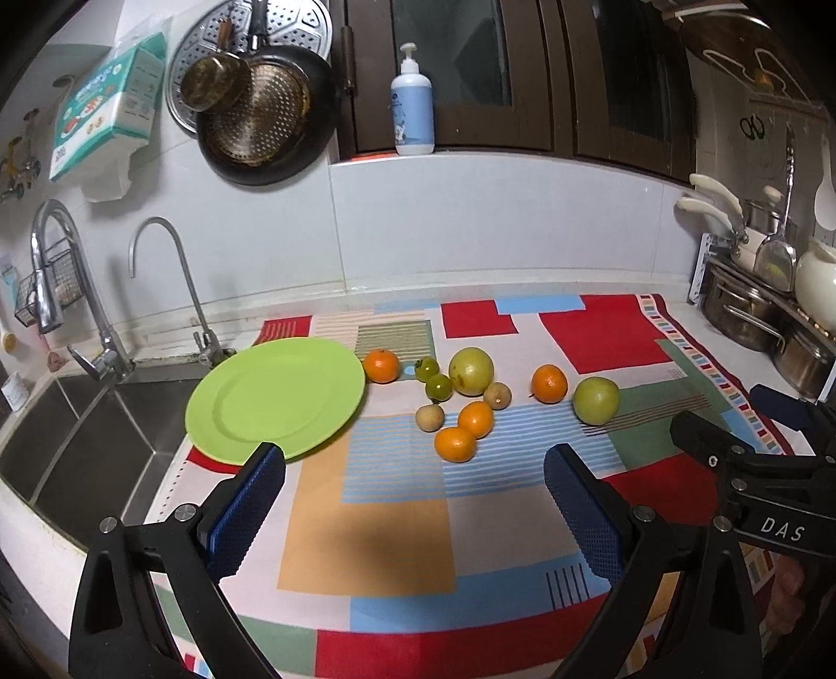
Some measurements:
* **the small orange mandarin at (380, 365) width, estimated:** 4.1 centimetres
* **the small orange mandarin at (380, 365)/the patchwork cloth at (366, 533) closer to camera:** the patchwork cloth
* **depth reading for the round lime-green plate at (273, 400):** 34.6 centimetres
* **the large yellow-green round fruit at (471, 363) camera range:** 32.2 centimetres
